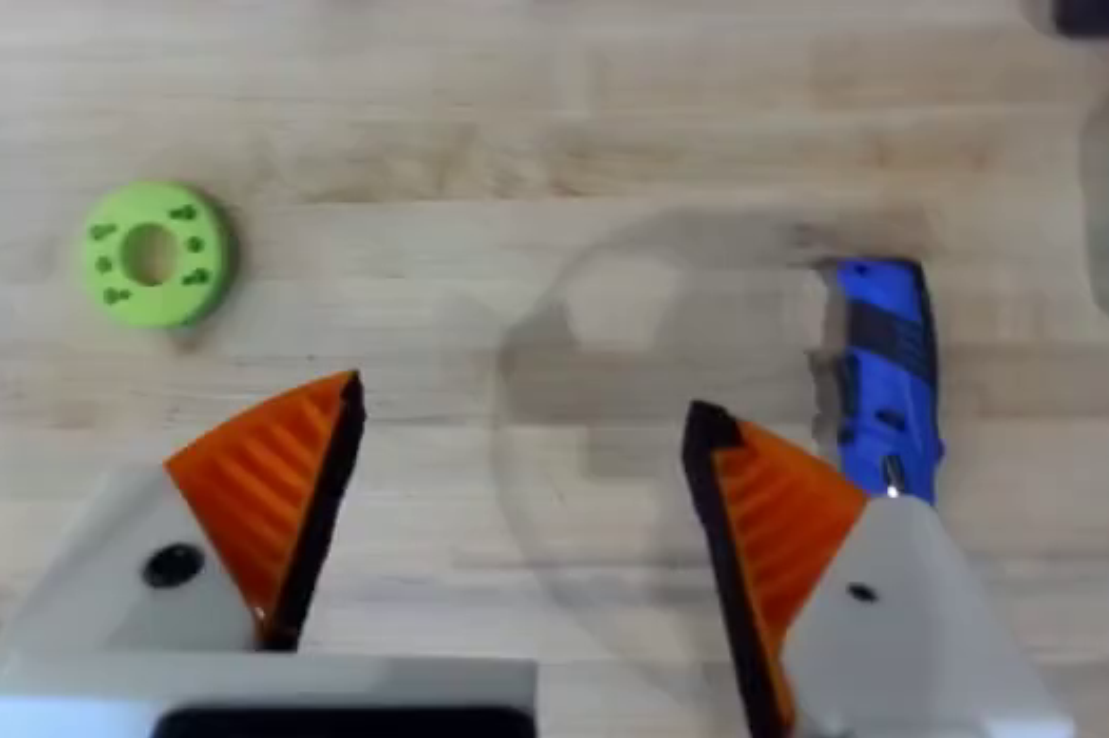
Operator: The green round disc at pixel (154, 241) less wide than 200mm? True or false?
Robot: True
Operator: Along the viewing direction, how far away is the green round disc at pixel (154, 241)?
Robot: 474mm
